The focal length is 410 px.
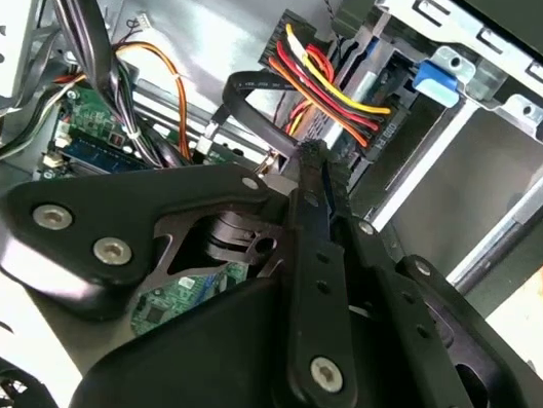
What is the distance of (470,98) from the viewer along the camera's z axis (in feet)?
0.50

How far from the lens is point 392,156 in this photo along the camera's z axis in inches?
6.59

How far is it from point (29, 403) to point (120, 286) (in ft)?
1.08

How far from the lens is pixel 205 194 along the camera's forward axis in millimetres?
99

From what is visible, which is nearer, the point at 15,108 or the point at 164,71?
the point at 15,108

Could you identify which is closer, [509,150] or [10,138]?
[509,150]

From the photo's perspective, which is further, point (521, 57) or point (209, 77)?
point (209, 77)

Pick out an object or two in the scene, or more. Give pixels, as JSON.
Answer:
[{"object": "black cable", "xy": [257, 122]}]

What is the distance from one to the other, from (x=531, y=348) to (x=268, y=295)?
1.452ft

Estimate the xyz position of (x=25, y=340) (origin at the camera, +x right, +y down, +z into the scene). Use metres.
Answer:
(-0.043, 0.024, 0.071)

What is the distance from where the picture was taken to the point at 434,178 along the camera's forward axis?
265 millimetres

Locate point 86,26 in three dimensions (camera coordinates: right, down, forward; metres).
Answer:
(-0.077, -0.074, 0.170)

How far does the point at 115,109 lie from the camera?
0.23 meters

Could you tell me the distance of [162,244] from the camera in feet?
0.32

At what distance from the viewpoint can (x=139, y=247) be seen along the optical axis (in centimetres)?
7.5

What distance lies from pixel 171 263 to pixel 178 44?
0.23 meters

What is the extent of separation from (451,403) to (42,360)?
0.07m

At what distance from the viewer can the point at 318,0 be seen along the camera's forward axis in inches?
10.78
